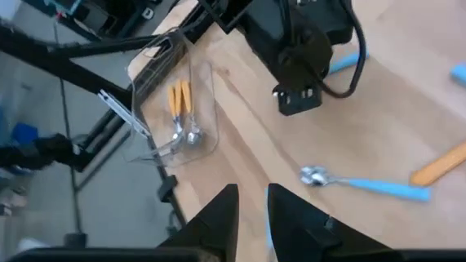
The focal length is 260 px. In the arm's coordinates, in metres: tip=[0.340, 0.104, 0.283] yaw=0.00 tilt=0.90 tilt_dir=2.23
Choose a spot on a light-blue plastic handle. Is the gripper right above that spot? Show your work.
Light-blue plastic handle: at (403, 191)
Spot straight below the gripper: (376, 219)
Gap right in the image ≈ 0.035 m
Gap up in the image ≈ 0.032 m
Image right, in the arm's axes = (cos(yaw), sin(yaw)) = (cos(0.00), sin(0.00)) = (1.000, 0.000)
Image up, in the arm's axes = (-sin(yaw), cos(yaw)) = (0.000, 1.000)
Move = gap right × image right + gap up × image up = 0.035 × (1.000, 0.000) + 0.032 × (0.000, 1.000) = (0.035, 0.032) m
Goal = tip + move = (0.340, 0.104) + (0.035, 0.032) = (0.375, 0.136) m
Distance to move = √(0.035² + 0.032²) = 0.047 m
Lined up (within 0.02 m)? 0.047 ≥ 0.02, so no
